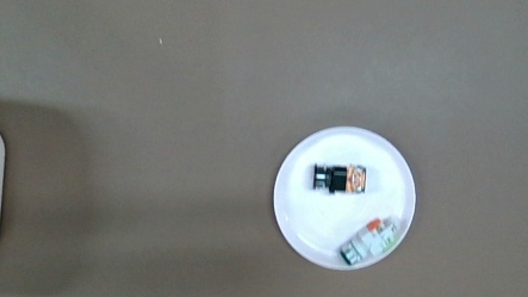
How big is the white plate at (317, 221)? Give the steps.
True size ~ 18.6 cm
Edge pixels: (345, 127), (345, 270)
Size in pixels = 270 - 127 = 143 px
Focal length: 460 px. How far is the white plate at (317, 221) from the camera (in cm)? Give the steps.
Depth = focal length * true size / size in pixels = 460 * 18.6 / 143 = 59.8 cm
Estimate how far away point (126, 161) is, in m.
0.613
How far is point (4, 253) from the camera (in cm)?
61.7
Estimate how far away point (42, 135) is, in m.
0.611
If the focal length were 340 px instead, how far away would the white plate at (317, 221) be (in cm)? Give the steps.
Depth = focal length * true size / size in pixels = 340 * 18.6 / 143 = 44.2 cm
